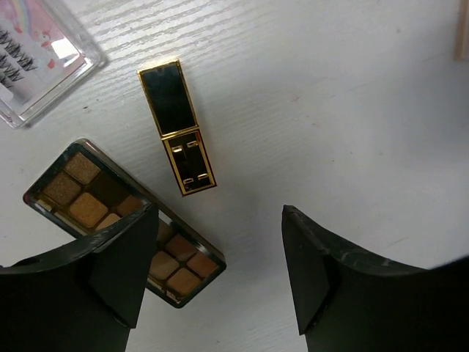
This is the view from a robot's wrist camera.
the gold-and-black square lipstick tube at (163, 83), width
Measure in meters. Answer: 0.021
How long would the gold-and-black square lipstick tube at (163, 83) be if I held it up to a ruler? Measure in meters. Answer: 0.073
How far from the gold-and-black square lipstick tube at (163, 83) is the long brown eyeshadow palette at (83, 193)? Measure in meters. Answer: 0.087
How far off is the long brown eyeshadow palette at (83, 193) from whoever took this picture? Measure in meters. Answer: 0.179
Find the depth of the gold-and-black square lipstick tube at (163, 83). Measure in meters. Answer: 0.151
